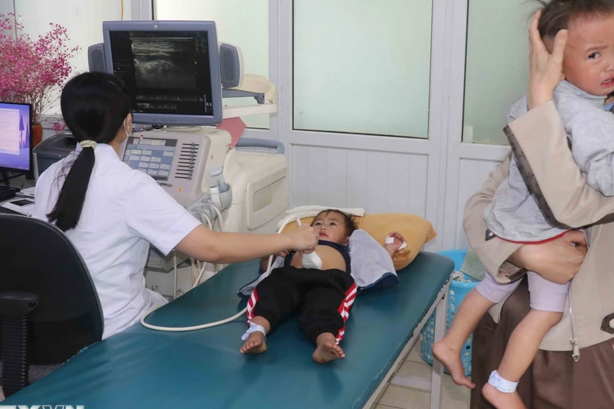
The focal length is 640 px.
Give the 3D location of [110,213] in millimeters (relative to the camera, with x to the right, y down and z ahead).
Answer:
(-513, 23, 1688)

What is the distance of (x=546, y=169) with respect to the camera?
105cm

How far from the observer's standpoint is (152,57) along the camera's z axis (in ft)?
7.44

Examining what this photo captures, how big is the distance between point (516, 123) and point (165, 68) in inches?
58.7

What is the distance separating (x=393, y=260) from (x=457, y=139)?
4.13 ft

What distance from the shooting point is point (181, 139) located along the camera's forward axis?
2302 millimetres

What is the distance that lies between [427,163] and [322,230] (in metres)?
1.15

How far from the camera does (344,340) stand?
5.48 feet

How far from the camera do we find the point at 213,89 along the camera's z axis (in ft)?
7.31

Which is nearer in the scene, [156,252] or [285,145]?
[156,252]

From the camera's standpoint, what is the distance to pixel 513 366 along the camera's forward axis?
1.27 m

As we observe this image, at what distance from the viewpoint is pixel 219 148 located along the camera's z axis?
233 cm

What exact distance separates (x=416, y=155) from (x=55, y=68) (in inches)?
71.4

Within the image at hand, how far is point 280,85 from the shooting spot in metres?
3.56

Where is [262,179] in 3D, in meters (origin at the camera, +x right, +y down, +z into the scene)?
(-0.17, -0.10, 2.46)

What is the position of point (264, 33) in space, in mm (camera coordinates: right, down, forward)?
(-233, -950, 3577)

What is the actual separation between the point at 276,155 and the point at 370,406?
1400mm

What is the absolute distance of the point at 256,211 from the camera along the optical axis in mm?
2445

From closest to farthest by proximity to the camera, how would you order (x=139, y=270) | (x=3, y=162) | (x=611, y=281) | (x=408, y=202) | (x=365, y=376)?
(x=611, y=281) < (x=365, y=376) < (x=139, y=270) < (x=3, y=162) < (x=408, y=202)

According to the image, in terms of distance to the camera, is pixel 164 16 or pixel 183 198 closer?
pixel 183 198

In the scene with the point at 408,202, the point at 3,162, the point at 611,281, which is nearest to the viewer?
the point at 611,281

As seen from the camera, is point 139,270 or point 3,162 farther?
point 3,162

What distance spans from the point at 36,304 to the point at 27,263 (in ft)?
0.34
